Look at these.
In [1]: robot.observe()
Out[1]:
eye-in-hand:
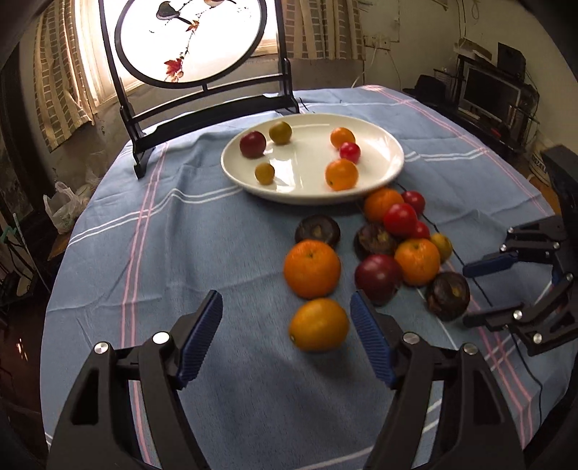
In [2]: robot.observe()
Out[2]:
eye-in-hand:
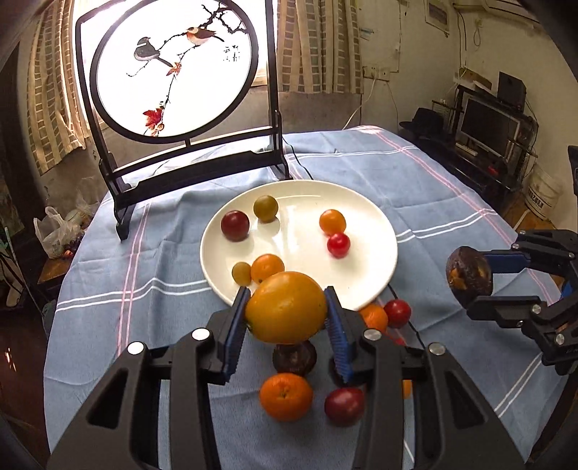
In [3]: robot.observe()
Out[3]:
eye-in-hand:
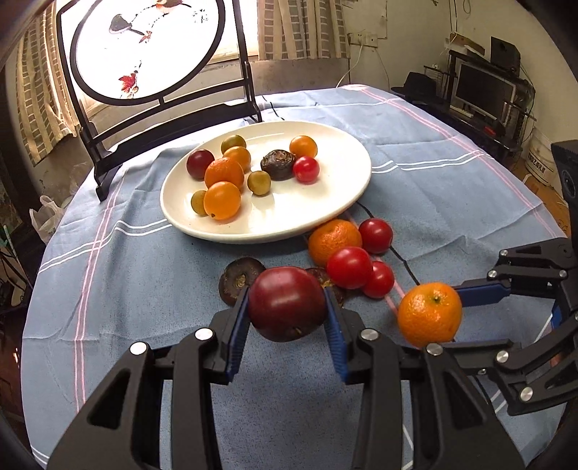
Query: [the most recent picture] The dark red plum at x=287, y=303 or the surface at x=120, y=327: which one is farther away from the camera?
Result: The surface at x=120, y=327.
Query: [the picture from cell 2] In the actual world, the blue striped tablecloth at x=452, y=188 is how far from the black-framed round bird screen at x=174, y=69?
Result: ~61.2 cm.
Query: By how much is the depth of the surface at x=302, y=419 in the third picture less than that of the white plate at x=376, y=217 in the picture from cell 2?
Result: 19.6 cm.
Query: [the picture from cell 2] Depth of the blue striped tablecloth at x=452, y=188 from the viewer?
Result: ~40.1 cm.
